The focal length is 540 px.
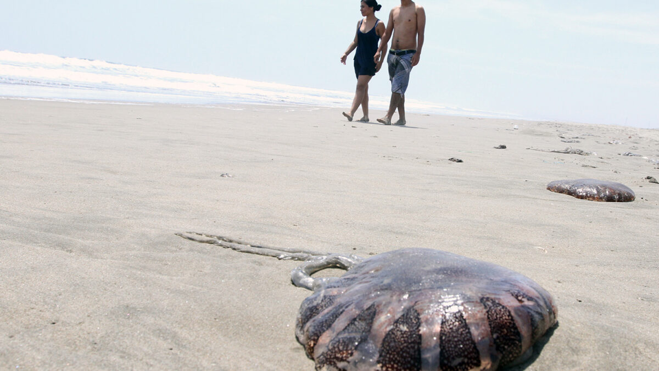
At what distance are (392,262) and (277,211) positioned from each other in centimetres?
128

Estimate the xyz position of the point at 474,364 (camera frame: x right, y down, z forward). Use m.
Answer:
(0.35, 0.42, 1.28)

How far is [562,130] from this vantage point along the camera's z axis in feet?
40.6

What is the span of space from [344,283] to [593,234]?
1673 millimetres

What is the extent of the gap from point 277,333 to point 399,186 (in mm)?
2194

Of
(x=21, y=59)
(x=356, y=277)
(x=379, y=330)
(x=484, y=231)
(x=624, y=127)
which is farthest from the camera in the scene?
(x=21, y=59)

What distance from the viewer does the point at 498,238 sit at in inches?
100

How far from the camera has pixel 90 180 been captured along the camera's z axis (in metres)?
3.21

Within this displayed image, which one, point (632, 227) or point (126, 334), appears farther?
point (632, 227)

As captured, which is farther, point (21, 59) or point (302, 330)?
point (21, 59)

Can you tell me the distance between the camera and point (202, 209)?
277cm

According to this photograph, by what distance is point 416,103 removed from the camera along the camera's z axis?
34.2 meters

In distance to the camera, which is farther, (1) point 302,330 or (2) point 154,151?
(2) point 154,151

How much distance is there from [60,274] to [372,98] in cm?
3398

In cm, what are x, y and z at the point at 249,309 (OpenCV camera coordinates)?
(-26, 39, 171)

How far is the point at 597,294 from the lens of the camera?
1.91 meters

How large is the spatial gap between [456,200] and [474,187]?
0.53 meters

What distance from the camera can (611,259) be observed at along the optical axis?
2.33m

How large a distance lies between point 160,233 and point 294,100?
59.7 ft

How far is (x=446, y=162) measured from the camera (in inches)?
194

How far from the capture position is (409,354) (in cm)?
127

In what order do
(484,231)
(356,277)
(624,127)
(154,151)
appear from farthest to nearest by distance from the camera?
(624,127) → (154,151) → (484,231) → (356,277)

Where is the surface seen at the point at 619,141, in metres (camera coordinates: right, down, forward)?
(5.24, -0.79, 9.73)
